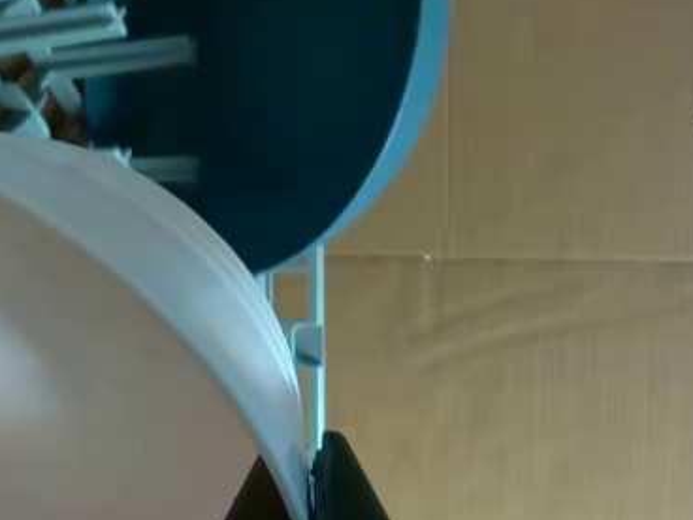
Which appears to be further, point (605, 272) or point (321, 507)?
point (605, 272)

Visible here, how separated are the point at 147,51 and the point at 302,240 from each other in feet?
0.404

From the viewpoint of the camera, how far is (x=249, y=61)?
0.259m

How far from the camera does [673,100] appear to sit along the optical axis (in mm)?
493

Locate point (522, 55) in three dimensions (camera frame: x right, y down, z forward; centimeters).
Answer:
(14.4, -16.9, 52.0)

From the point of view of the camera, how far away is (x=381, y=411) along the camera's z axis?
59.0cm

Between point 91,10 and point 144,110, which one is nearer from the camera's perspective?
point 91,10

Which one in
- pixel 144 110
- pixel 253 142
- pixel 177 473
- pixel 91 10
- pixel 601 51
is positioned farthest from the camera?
pixel 601 51

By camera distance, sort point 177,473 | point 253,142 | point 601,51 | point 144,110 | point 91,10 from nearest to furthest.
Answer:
point 177,473 → point 91,10 → point 253,142 → point 144,110 → point 601,51

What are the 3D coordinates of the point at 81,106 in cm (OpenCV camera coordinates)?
(-13.7, -7.9, 30.5)

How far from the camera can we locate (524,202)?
533 millimetres

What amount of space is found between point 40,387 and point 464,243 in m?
0.458

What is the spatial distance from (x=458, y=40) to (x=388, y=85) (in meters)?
0.368

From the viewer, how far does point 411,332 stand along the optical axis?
0.573 m

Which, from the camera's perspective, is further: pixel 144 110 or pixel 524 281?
pixel 524 281

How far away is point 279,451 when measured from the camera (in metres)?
0.073

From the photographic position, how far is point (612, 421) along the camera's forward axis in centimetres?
53.3

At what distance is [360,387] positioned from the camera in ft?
1.944

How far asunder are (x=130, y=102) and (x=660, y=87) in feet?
1.331

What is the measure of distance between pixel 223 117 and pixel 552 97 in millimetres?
339

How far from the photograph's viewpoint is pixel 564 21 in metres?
0.508

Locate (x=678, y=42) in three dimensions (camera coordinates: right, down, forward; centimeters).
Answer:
(25.2, -16.6, 48.8)

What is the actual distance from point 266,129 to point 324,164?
43 millimetres
